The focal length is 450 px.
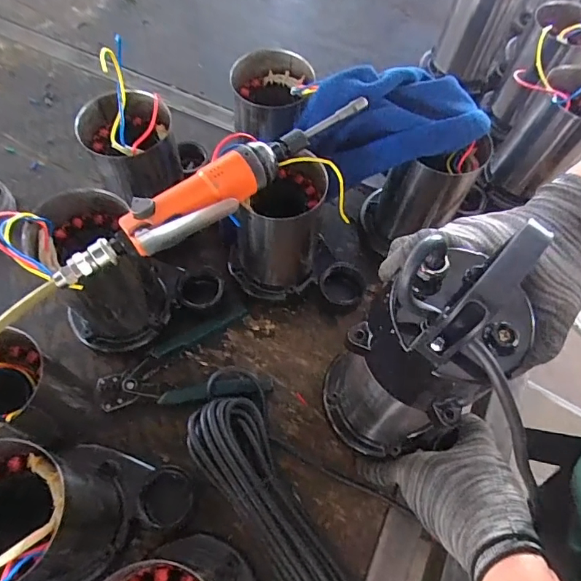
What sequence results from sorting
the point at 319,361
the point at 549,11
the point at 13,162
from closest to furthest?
the point at 319,361, the point at 549,11, the point at 13,162

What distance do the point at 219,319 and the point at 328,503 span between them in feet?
0.774

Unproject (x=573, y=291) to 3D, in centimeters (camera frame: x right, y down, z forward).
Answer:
(18.6, 0.1, 29.7)

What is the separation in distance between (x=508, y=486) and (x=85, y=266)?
366 mm

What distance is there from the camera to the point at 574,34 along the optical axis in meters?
0.552

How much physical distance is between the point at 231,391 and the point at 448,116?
0.358 metres

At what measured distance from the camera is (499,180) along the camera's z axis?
0.604 meters

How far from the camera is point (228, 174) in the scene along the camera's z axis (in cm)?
37.6

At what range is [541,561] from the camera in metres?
0.298

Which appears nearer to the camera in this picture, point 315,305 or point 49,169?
point 315,305

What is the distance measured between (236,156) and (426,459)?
30.8 centimetres

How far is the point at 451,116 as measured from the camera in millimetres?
442

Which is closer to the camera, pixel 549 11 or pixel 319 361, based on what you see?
pixel 319 361

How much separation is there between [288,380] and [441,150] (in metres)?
0.293

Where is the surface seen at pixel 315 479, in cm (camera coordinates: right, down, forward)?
(2.6, 19.6, 46.7)

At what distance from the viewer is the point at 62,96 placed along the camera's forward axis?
69.7 cm

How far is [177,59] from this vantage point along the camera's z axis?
0.743 metres

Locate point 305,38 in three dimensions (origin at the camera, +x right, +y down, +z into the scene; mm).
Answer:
(27, -444, 797)

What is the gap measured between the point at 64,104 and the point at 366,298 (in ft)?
1.788

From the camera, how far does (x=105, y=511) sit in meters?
0.416

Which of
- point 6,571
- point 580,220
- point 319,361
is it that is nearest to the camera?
point 6,571

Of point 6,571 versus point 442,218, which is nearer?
point 6,571

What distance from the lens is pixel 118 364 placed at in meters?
0.512
